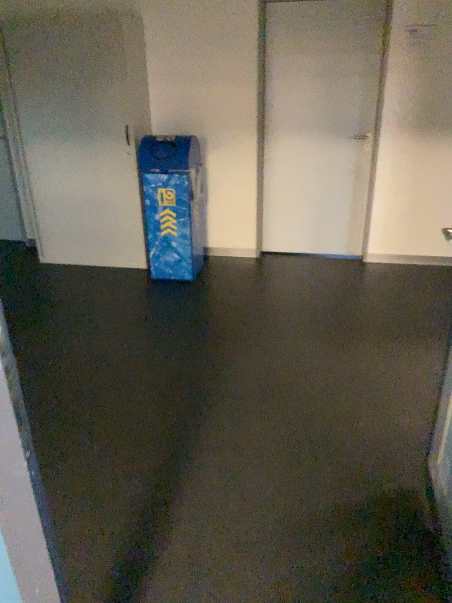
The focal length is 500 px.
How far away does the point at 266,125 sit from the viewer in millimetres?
4191

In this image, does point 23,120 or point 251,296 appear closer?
point 251,296

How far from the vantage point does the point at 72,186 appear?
163 inches

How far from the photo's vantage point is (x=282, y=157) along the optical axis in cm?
428

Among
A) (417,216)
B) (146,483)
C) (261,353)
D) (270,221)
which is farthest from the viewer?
(270,221)

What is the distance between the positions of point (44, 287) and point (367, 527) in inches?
119

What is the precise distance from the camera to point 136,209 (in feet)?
13.6

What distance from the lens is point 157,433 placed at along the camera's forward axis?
2.31 m

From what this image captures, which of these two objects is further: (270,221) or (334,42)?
(270,221)

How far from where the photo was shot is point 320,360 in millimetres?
2887

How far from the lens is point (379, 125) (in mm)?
3902

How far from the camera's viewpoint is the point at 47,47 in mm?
3729

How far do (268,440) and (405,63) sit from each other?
2.97m

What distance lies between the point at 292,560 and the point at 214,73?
3.50 m

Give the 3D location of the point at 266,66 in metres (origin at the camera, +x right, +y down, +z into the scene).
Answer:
(0.33, -1.81, 4.00)

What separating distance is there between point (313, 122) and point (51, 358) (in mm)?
2738

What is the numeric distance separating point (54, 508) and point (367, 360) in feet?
5.93

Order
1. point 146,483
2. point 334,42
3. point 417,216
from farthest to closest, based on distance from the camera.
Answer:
point 417,216, point 334,42, point 146,483

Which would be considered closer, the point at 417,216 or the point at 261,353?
the point at 261,353

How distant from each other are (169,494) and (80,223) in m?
2.87

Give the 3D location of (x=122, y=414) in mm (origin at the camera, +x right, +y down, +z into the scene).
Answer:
(-498, 580, 2445)

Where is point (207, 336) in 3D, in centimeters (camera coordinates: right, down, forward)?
(-11, 26, 318)

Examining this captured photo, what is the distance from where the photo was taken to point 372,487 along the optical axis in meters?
1.98
